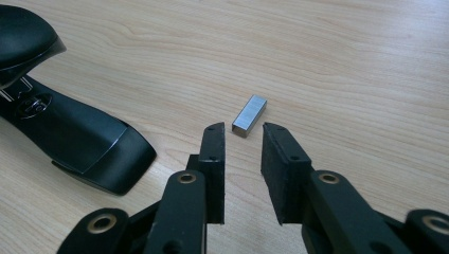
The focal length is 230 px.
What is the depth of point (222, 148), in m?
0.081
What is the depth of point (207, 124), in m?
0.185
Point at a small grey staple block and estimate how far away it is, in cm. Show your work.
Location: (250, 113)
Edge pixels: (241, 111), (257, 120)
Span in the image = sqrt((257 - 241)^2 + (120 - 111)^2) = 18 px
True span: about 1.4 cm
Depth = focal length * true span / span in the image = 230 * 1.4 / 18 = 17.9 cm
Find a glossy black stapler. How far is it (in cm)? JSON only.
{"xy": [95, 147], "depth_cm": 15.9}
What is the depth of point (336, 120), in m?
0.183
